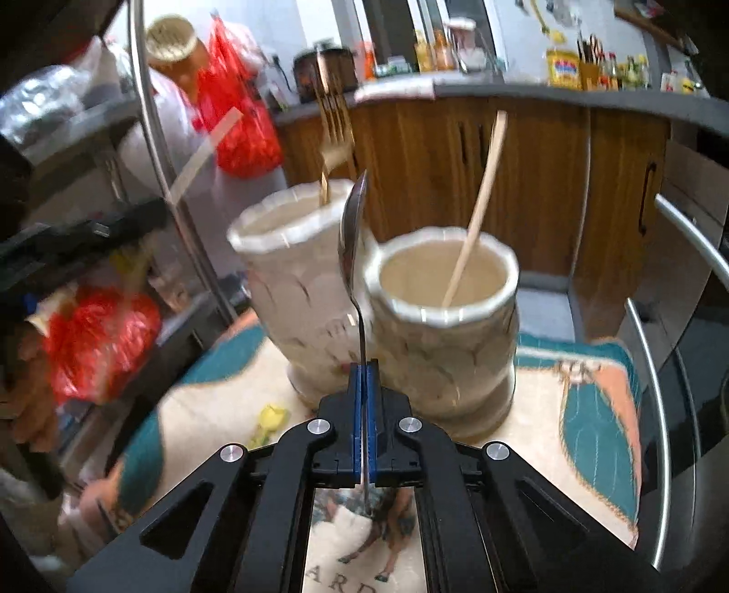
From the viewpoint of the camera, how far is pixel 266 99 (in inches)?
33.38

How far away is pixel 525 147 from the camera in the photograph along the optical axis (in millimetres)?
686

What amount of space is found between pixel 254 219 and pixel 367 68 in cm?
158.2

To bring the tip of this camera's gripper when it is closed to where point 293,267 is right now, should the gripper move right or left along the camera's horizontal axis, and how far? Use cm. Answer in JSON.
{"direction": "left", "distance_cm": 3.7}

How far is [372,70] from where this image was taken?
115.7 cm

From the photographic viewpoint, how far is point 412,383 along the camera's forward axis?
0.142 meters

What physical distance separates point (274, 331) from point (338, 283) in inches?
2.08

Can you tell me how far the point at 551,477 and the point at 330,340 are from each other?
177mm

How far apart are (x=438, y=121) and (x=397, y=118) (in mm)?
144

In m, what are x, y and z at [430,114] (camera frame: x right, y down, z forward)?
(0.214, -0.609, 0.748)

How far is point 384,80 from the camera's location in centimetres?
115.1

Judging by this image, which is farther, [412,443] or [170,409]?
[170,409]

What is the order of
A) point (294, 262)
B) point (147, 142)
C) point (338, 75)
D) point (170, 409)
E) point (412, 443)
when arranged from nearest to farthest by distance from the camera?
1. point (412, 443)
2. point (294, 262)
3. point (170, 409)
4. point (147, 142)
5. point (338, 75)

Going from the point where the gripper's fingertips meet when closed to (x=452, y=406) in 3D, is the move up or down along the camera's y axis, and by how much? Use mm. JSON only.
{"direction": "down", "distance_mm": 23}

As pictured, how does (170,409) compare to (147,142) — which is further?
(147,142)

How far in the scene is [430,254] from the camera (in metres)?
0.169

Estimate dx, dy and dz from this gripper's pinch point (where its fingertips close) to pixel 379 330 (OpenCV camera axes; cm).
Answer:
(0.6, -2.2, 1.4)

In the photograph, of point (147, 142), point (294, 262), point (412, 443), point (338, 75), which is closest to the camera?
point (412, 443)

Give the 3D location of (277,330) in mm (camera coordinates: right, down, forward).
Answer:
(-52, 17, 160)

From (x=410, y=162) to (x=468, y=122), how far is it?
25.7cm

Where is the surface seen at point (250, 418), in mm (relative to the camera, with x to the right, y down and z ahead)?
(-102, 104, 220)

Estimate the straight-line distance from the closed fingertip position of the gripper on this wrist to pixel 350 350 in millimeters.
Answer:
32

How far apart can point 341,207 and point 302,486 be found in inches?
4.73

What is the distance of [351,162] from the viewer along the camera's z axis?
38.44 inches

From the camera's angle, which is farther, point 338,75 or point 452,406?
point 338,75

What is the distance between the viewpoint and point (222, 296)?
0.543 meters

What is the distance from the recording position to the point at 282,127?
3.172 ft
